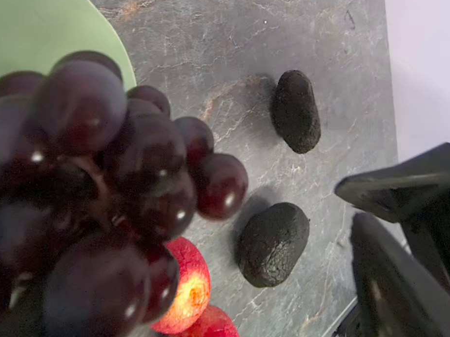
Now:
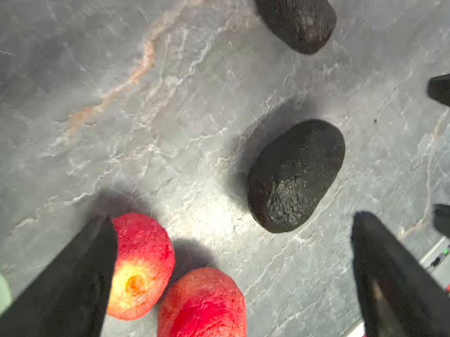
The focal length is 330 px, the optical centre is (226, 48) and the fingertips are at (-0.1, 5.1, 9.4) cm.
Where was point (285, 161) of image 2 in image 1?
[282, 227]
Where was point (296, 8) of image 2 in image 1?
[309, 118]
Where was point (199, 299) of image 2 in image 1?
[219, 325]
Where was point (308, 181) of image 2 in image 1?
[294, 247]
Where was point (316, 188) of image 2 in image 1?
[296, 255]
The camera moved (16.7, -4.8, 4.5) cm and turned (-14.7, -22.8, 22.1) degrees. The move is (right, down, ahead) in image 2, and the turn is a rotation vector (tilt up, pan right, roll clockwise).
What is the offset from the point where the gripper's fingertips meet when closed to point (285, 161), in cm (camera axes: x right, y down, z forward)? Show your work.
In image 1: (282, 227)
Lens distortion: small
Corrected for the turn = (282, 227) rotated by (14.7, 22.8, -22.1) degrees = (477, 91)
Shift in x = 477 - 285 = 192 px
Pixels from centre = 477 - 226 = 251 px
Depth = (focal length × move right - pixels from centre × move ahead) / shift = (330 × 16.7 - 251 × 4.5) / 192 = (5511 - 1129.5) / 192 = 4381.5 / 192 = 22.8 cm
Right of the camera ≈ 4.0 cm
Down from the camera ≈ 7.3 cm
From the fingertips = (right, down, depth) - fingertips = (4.0, 7.3, 22.8) - (-0.1, 5.1, 9.4) = (4.1, 2.2, 13.4) cm
Between the fingers? no
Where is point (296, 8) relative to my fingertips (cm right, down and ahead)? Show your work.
In image 1: (309, 118)
Lens distortion: small
Corrected for the turn = (309, 118) rotated by (14.7, 22.8, -22.1) degrees = (478, -34)
Shift in x = 478 - 296 = 182 px
Pixels from centre = 478 - 226 = 252 px
Depth = (focal length × move right - pixels from centre × move ahead) / shift = (330 × 16.7 - 252 × 4.5) / 182 = (5511 - 1134) / 182 = 4377 / 182 = 24.0 cm
Right of the camera ≈ 5.1 cm
Down from the camera ≈ -2.7 cm
From the fingertips = (right, down, depth) - fingertips = (5.1, -2.7, 24.0) - (-0.1, 5.1, 9.4) = (5.2, -7.8, 14.6) cm
Between the fingers? no
